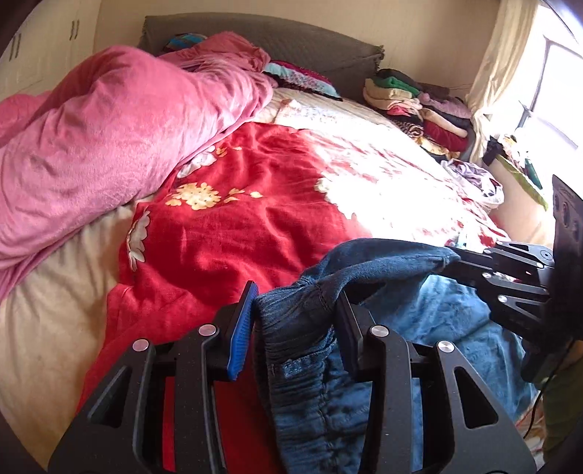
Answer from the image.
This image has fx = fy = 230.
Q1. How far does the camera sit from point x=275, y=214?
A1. Depth: 25.7 centimetres.

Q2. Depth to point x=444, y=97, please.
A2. The camera is 132.2 centimetres from point x=444, y=97.

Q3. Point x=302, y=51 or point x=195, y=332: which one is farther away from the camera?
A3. Point x=302, y=51 is farther.

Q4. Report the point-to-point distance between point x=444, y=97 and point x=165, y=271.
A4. Close to 216.7 centimetres.

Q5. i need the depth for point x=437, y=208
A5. Approximately 43.2 centimetres.

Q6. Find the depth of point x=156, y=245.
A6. 19.4 centimetres, roughly.

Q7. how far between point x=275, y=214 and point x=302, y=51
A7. It comes to 180.5 centimetres.

